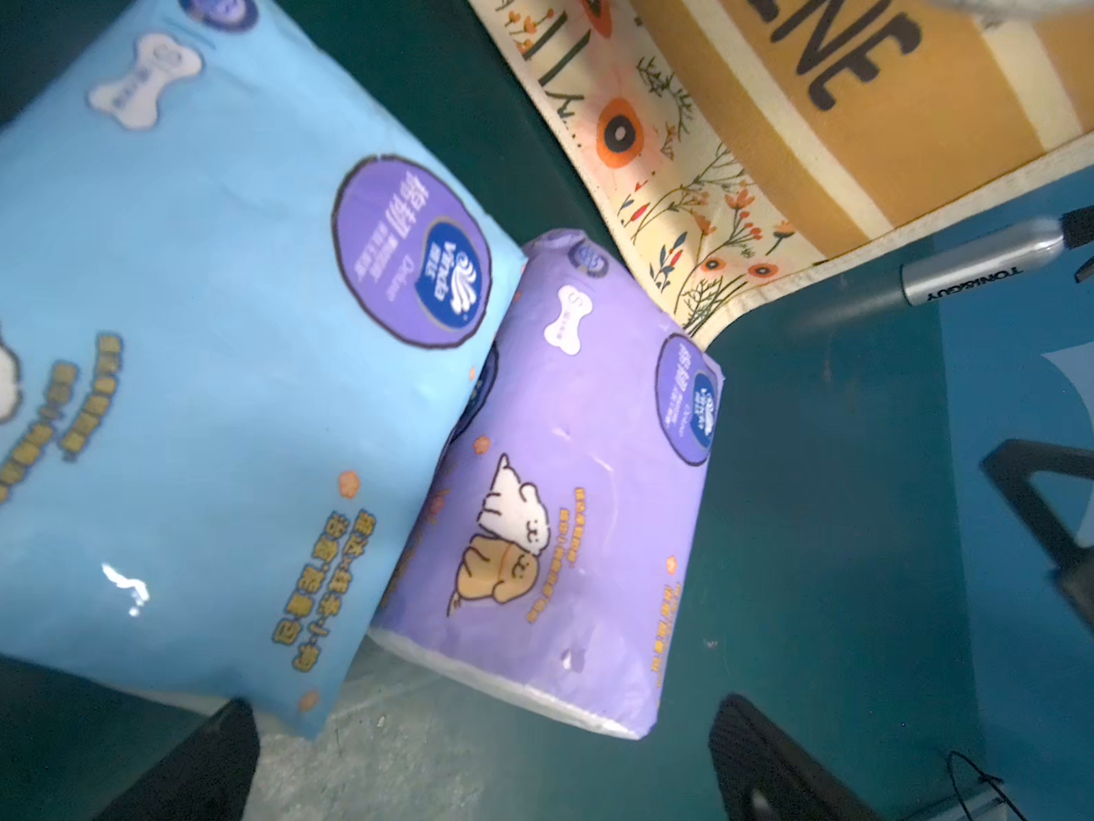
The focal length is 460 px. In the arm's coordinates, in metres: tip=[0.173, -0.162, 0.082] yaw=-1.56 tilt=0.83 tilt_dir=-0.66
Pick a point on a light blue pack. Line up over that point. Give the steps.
Light blue pack: pixel (157, 356)
Where the gripper would land: (459, 670)
Gap right in the picture ≈ -0.061 m
Gap up in the picture ≈ 0.059 m
Picture right, in the arm's axes = (cos(yaw), sin(yaw)) = (cos(-1.56), sin(-1.56)) = (0.011, -1.000)
Picture up, in the arm's axes = (-sin(yaw), cos(yaw)) = (1.000, 0.011)
Move = gap right × picture right + gap up × picture up = -0.061 × (0.011, -1.000) + 0.059 × (1.000, 0.011) = (0.058, 0.062) m
Goal = tip + move = (0.173, -0.162) + (0.058, 0.062) = (0.231, -0.100) m
Distance to move = √(0.058² + 0.062²) = 0.085 m
Lined up to begin with (within 0.02 m)? 0.085 ≥ 0.02, so no
